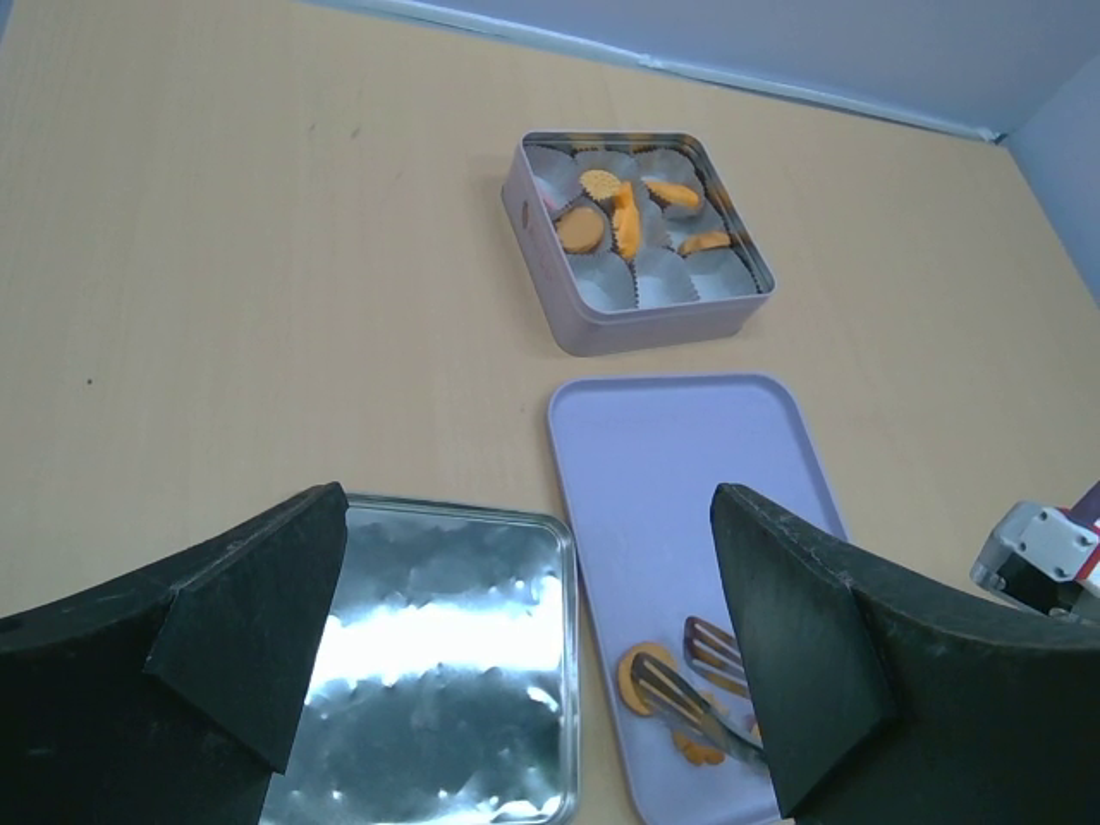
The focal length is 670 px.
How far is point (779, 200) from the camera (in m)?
0.68
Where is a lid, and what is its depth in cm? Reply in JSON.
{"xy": [430, 671], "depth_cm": 38.7}
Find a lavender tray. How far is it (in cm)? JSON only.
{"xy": [688, 464], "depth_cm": 50.4}
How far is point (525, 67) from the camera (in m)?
0.66
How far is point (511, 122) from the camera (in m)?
0.61
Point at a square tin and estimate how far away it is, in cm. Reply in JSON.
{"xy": [554, 306], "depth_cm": 51.5}
